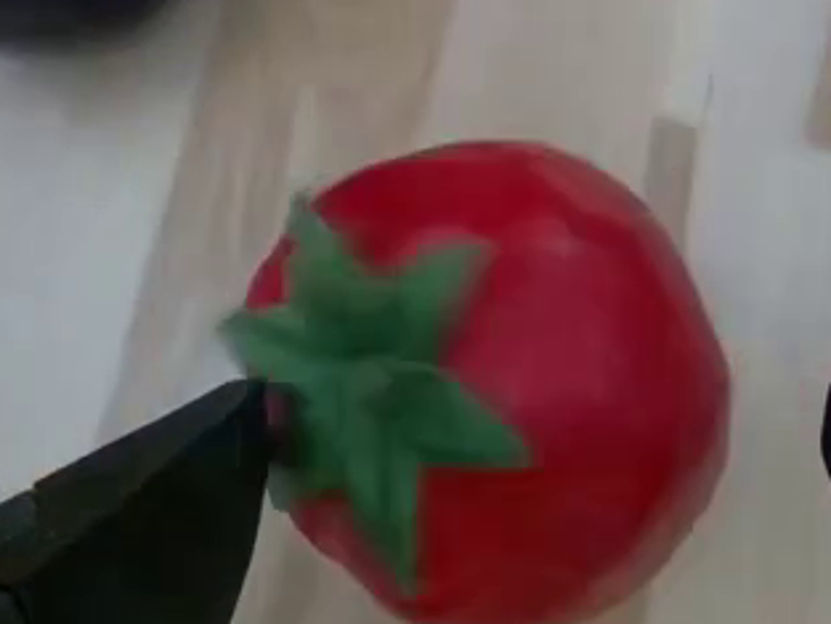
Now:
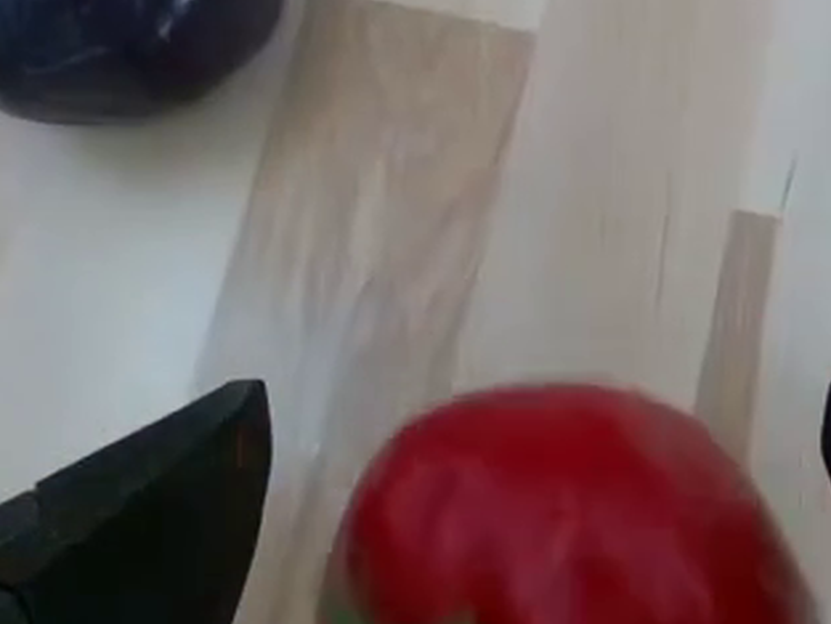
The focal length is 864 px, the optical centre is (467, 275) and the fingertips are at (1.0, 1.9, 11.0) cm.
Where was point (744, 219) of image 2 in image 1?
[666, 129]
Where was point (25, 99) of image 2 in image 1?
out of view
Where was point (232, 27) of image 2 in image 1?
out of view
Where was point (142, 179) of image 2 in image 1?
[80, 115]
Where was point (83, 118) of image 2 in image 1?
[18, 39]
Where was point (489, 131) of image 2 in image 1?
[417, 59]
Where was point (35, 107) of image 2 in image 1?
out of view
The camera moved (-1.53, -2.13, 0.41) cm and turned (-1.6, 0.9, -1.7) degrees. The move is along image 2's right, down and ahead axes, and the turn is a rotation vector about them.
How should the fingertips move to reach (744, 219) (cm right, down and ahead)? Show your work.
Same point in image 1: (666, 129)
Lens distortion: small
Corrected for the turn = (666, 129) rotated by (1.6, -0.9, 1.7) degrees = (657, 110)
Parallax in y = 110 − 219 = -109 px
Pixels from centre = 110 − 275 = -165 px
Depth = (focal length × move down − pixels from centre × move ahead) / parallax = (864 × (-2.13) − (-165) × 0.41) / (-109) = (-1840.32 − (-67.65)) / (-109) = -1772.67 / (-109) = 16.3 cm
Right of the camera = (x − centre x) × depth / focal length = (744 − 467) × 16.3 / 864 = 5.2 cm
Down from the camera = (y − centre y) × depth / focal length = (219 − 275) × 16.3 / 864 = -1.1 cm
Offset = (right, down, depth) − fingertips = (5.2, -1.1, 16.3) − (1.0, 1.9, 11.0) = (4.2, -3.0, 5.3) cm
If I closed now, would that point be between the fingertips? no
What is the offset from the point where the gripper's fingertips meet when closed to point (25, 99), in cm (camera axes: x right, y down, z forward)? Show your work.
Same point in image 1: out of view, so can't triangulate
Depth by eye ≈ 13.4 cm
Right of the camera = (x − centre x) × depth / focal length = (25 − 467) × 13.4 / 864 = -6.9 cm
Down from the camera = (y − centre y) × depth / focal length = (99 − 275) × 13.4 / 864 = -2.7 cm
Offset = (right, down, depth) − fingertips = (-6.9, -2.7, 13.4) − (1.0, 1.9, 11.0) = (-7.9, -4.6, 2.4) cm
If I closed now, would that point be between the fingertips? no
